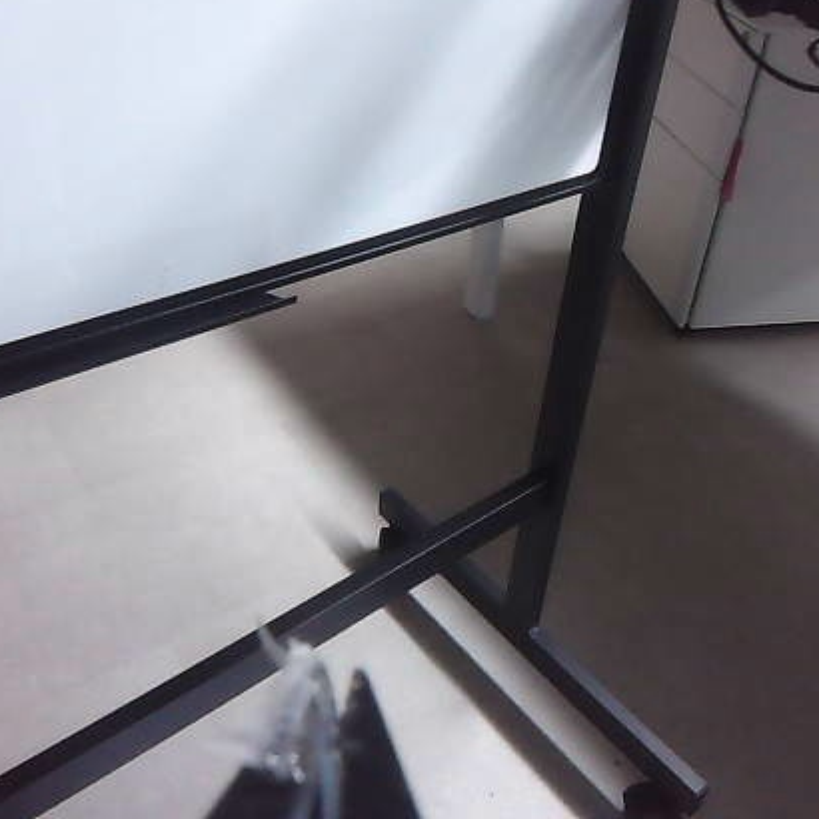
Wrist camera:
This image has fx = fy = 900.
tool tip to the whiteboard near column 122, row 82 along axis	39.0 cm
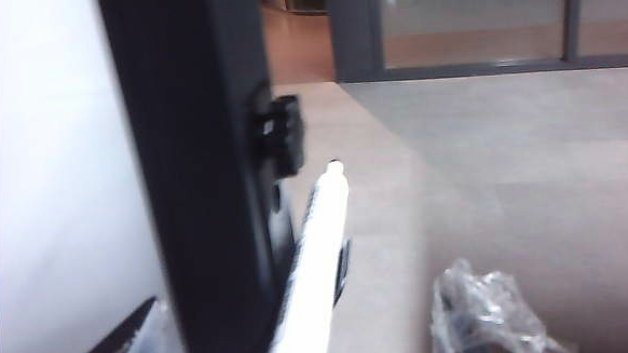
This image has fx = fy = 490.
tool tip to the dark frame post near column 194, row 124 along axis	4.0 cm
